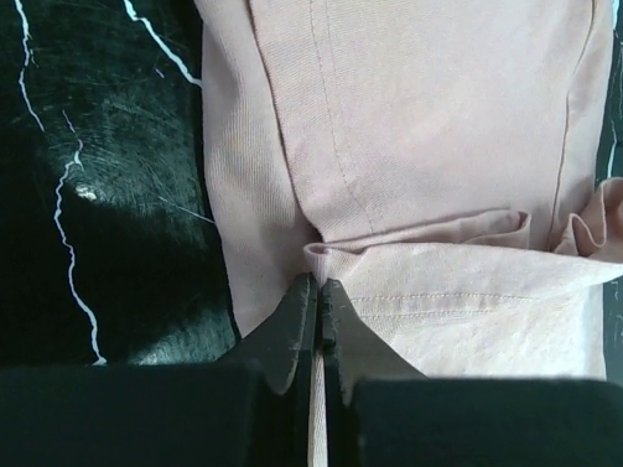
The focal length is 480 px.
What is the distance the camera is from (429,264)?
0.569ft

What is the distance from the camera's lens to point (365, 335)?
0.096 meters

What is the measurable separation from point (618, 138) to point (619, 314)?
0.493ft

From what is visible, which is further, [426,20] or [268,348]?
[426,20]

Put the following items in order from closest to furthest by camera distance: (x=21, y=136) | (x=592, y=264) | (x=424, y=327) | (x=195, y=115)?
(x=21, y=136)
(x=195, y=115)
(x=424, y=327)
(x=592, y=264)

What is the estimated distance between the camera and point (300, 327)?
10.0cm

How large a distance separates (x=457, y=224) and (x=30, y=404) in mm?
172

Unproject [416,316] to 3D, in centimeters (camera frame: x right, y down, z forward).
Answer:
(3.9, 3.1, 17.9)

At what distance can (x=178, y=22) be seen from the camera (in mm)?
126

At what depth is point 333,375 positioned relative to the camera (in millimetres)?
76

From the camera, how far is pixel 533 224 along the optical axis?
0.224 m

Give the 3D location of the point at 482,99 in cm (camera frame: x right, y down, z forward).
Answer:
(7.0, -5.5, 19.3)

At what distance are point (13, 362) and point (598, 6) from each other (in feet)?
0.910

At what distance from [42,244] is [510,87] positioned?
18.5cm

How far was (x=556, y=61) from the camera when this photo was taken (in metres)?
0.220

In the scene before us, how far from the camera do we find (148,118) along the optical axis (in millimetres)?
126

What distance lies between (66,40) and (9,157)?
30mm

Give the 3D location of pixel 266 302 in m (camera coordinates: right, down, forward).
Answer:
(-0.014, 0.021, 0.149)

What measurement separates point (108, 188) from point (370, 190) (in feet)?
0.267

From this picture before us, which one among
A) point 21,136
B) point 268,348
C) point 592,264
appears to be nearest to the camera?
point 268,348

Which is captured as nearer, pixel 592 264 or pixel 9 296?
pixel 9 296

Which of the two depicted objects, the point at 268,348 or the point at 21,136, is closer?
the point at 268,348

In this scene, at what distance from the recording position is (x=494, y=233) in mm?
201
